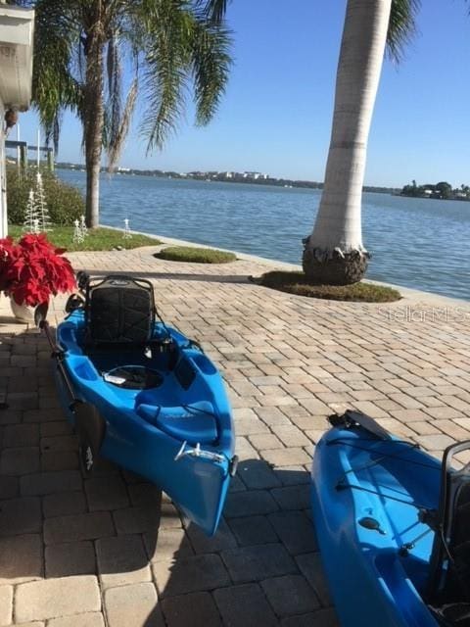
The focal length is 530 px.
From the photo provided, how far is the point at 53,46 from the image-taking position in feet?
42.1

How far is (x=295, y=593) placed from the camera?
2.43 meters

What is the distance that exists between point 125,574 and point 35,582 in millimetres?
394

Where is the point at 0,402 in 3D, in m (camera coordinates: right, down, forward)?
(-1.82, 0.69, 4.10)

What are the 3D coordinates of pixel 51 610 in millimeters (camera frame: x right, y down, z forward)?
(-766, 1241, 2209)

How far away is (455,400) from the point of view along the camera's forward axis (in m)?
4.93

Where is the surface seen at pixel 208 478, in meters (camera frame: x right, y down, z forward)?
(-0.12, 0.74, 2.37)

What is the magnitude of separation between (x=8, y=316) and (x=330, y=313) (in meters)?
4.53

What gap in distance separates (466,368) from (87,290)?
418 cm

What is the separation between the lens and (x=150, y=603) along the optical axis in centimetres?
229

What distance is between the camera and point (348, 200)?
9.05 meters

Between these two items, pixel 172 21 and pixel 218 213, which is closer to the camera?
pixel 172 21

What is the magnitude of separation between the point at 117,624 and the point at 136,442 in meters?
0.84

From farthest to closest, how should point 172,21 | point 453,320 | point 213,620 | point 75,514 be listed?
point 172,21 → point 453,320 → point 75,514 → point 213,620

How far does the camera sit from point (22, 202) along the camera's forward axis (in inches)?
615

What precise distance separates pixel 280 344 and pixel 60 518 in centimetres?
388

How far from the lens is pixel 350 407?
15.1 ft

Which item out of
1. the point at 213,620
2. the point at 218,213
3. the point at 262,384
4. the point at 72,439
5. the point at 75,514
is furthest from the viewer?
the point at 218,213

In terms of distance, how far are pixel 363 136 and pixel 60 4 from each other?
8.50m

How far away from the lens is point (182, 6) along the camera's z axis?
486 inches

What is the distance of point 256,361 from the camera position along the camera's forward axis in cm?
559

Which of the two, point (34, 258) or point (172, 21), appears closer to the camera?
point (34, 258)
